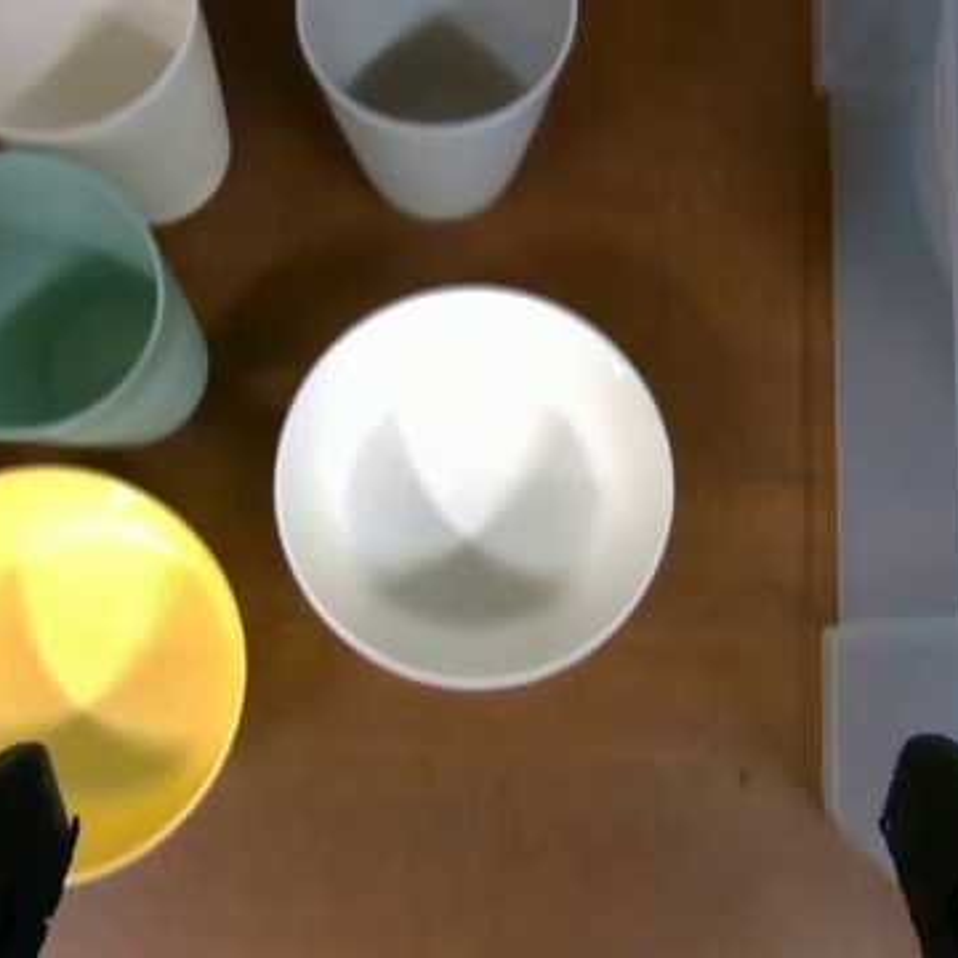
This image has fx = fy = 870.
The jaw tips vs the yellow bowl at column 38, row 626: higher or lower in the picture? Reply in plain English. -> In the picture, the jaw tips appear lower than the yellow bowl at column 38, row 626.
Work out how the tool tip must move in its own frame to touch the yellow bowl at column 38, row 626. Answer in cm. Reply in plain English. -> Measured from the fingertips in gripper coordinates, the yellow bowl at column 38, row 626 lies 15 centimeters left, 10 centimeters down and 17 centimeters forward.
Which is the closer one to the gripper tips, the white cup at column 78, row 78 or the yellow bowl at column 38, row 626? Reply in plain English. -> Between the white cup at column 78, row 78 and the yellow bowl at column 38, row 626, the end effector is closest to the yellow bowl.
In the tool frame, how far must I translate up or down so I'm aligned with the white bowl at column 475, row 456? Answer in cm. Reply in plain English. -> For the arm to point straight at the white bowl at column 475, row 456, its up/down shift in the gripper frame is 5 centimeters down.
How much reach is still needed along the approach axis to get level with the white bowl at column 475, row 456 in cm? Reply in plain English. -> In the gripper's forward direction, the gap from the tips to the white bowl at column 475, row 456 measures 21 centimeters.
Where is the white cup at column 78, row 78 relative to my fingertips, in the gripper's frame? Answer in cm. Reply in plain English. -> Measured from the fingertips in the tool frame, the white cup at column 78, row 78 lies 14 centimeters left, 7 centimeters up and 25 centimeters forward.
